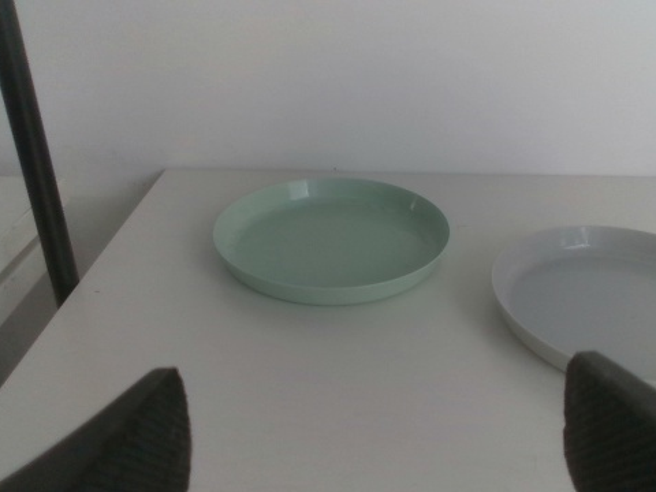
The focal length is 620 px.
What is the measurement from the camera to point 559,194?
61.1cm

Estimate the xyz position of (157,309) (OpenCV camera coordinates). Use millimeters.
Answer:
(-121, 45, 448)

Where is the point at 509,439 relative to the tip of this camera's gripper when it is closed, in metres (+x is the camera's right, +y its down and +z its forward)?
(0.087, 0.073, 0.211)

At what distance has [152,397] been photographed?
0.103 m

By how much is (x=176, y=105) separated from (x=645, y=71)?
0.465m

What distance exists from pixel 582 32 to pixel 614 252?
219mm

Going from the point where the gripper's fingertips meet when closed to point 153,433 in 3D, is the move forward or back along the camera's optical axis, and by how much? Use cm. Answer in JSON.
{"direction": "back", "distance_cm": 1.8}

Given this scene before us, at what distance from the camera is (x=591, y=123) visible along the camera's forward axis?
0.617 metres

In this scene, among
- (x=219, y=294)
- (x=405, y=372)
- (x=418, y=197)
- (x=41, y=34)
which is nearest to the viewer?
(x=405, y=372)

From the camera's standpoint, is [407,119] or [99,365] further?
[407,119]

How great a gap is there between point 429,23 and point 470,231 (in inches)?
7.97

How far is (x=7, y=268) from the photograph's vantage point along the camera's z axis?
1.780 feet

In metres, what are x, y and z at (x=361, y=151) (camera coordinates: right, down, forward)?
(0.036, -0.101, 0.655)

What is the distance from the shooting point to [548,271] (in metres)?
0.475

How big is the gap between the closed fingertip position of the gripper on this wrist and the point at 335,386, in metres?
0.259

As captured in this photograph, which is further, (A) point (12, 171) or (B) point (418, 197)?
(A) point (12, 171)

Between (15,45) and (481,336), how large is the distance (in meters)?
0.348

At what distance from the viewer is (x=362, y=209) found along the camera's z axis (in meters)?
0.580

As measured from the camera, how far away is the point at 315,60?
0.608 m

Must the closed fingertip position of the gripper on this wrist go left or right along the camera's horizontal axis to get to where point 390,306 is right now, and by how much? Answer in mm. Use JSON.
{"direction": "right", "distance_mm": 34}

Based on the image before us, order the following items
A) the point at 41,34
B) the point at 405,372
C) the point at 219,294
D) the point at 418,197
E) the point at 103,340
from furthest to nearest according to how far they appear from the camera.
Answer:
the point at 41,34
the point at 418,197
the point at 219,294
the point at 103,340
the point at 405,372

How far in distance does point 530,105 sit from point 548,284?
234mm

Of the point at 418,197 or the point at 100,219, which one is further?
the point at 100,219

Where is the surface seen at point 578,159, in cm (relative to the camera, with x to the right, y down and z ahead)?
(26.3, -9.1, 63.8)

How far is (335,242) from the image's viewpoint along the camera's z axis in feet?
1.724

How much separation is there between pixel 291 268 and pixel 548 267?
0.666ft

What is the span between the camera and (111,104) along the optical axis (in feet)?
2.130
